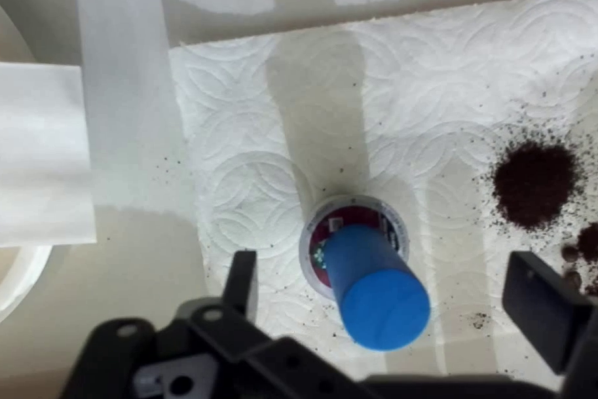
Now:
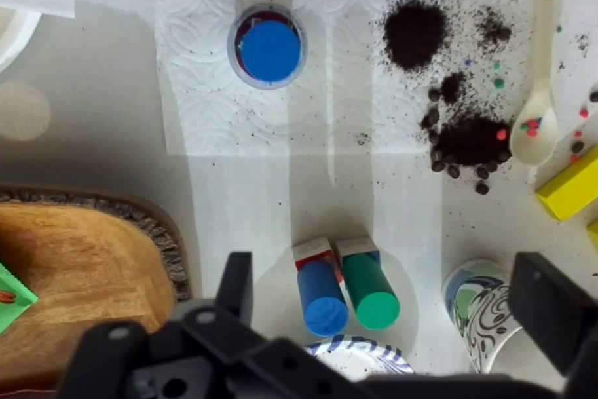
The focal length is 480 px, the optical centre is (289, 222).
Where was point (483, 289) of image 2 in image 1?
out of view
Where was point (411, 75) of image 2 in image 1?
[536, 233]
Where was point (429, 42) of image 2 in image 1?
[556, 191]
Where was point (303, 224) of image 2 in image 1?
out of view
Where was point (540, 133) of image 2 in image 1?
out of view
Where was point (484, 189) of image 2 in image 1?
out of view
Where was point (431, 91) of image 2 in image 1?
[565, 249]
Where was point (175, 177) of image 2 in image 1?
out of view
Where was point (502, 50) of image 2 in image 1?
out of view
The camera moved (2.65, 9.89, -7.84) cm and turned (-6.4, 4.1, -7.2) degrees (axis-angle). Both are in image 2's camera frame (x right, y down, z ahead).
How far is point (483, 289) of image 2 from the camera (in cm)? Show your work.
Same point in image 1: out of view, so can't triangulate
Depth by eye ≈ 35.3 cm
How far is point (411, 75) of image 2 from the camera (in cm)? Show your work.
Same point in image 1: (536, 233)
Lens distortion: small
With the camera's turn undone = (536, 233) rotated by (6.4, -4.1, 7.2) degrees = (494, 208)
Disparity in y = 208 - 75 = 133 px
Pixels from centre = 208 - 222 = -14 px
Depth = (focal length * move down - pixels from centre * move ahead) / disparity = (480 * 9.89 - (-14) * (-7.84)) / 133 = (4747.2 - 109.76) / 133 = 4637.44 / 133 = 34.9 cm
